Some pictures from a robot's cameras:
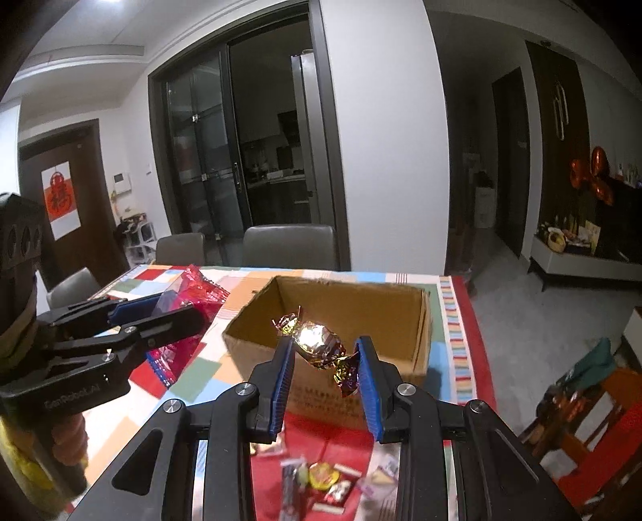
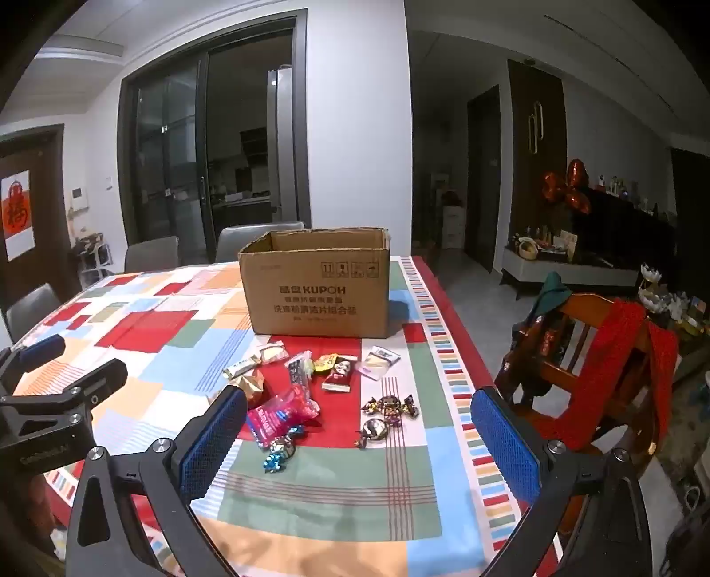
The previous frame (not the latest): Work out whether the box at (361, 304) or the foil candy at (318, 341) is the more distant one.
The box lies farther out.
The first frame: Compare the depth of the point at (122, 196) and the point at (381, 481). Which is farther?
The point at (122, 196).
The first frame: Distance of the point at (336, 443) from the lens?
It's 0.277 m away.
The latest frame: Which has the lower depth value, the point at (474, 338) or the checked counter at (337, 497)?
The nearer one is the checked counter at (337, 497).
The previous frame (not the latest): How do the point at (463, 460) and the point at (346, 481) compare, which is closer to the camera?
The point at (463, 460), it seems.
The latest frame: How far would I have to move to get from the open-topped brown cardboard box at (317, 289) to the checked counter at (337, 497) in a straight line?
It comes to 0.286 m.
